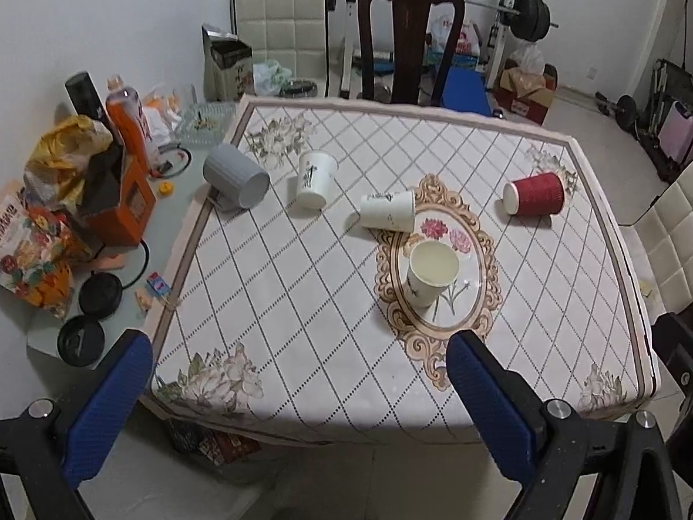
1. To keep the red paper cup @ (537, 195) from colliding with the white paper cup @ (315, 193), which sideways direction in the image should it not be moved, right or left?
Left.
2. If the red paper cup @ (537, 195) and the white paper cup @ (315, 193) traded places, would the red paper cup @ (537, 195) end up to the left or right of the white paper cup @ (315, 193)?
Left.
